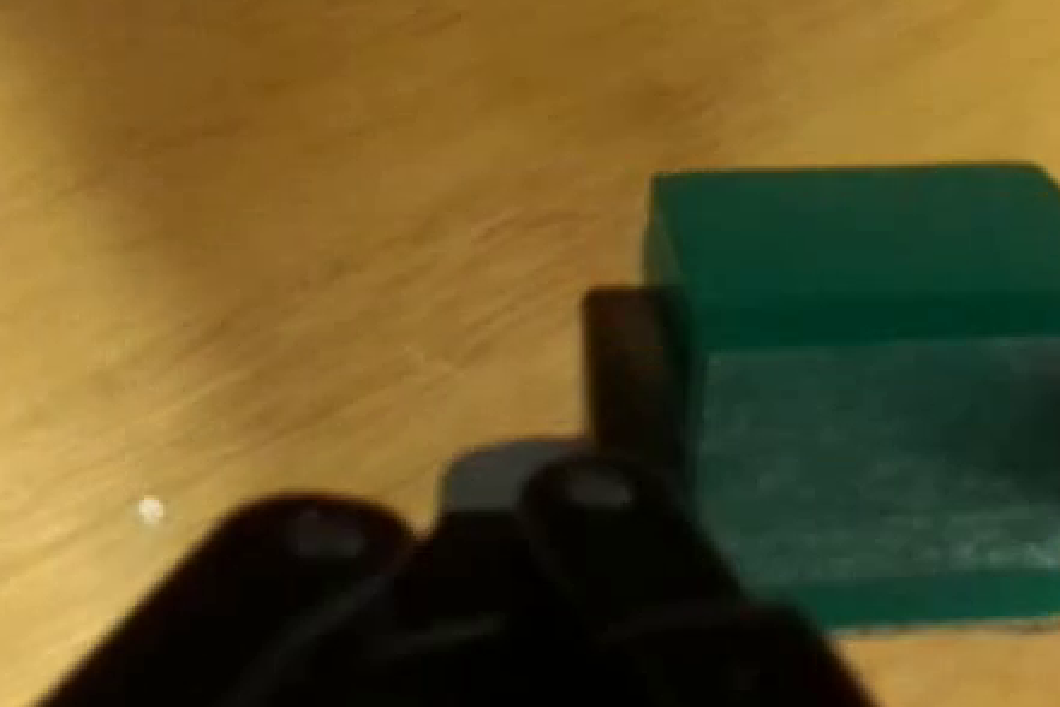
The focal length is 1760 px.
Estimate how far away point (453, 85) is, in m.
0.261
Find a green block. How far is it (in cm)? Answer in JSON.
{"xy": [912, 470], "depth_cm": 15.7}
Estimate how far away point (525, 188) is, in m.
0.265
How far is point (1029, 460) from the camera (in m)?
0.159
